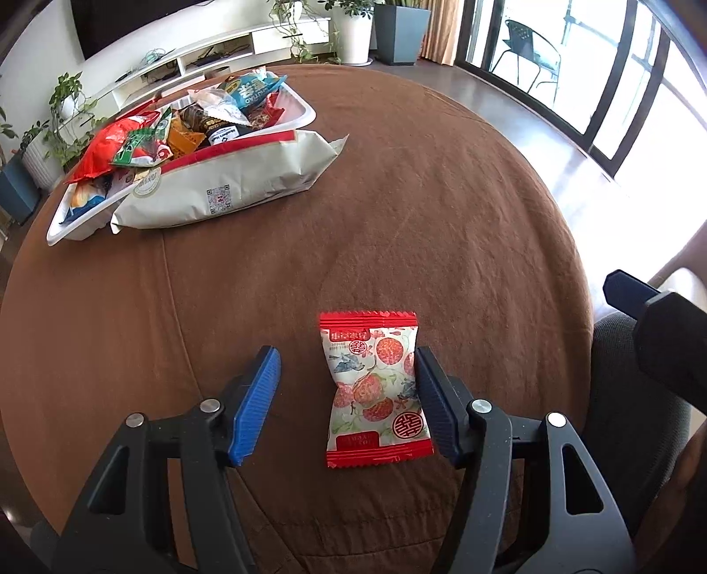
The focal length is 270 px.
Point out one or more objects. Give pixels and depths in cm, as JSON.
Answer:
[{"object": "round table", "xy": [397, 220], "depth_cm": 17.1}, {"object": "large white bag", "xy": [230, 186], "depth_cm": 14.5}, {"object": "white tray", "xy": [305, 115], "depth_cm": 18.5}]

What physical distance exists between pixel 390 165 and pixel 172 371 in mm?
206

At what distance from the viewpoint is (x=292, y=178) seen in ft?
0.501

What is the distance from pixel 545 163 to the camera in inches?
42.88

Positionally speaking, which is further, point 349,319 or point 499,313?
point 499,313

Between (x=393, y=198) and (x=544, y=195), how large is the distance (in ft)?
0.483

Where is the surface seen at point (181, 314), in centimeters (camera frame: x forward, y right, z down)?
(13.7, -9.5, 1.8)

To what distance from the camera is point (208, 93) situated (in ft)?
0.626

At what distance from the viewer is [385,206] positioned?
177 millimetres

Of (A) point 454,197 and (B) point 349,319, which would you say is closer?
(B) point 349,319

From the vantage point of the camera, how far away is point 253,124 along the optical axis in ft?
0.640

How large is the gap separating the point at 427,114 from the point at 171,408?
343 mm

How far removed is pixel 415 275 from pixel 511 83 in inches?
103.08

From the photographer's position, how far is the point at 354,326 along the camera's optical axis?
10.9 centimetres

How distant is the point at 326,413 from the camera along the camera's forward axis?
4.52 inches

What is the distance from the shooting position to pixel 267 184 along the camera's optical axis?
0.150m

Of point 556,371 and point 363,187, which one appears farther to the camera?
point 363,187

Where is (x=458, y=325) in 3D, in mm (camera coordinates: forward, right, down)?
(136, 60, 23)
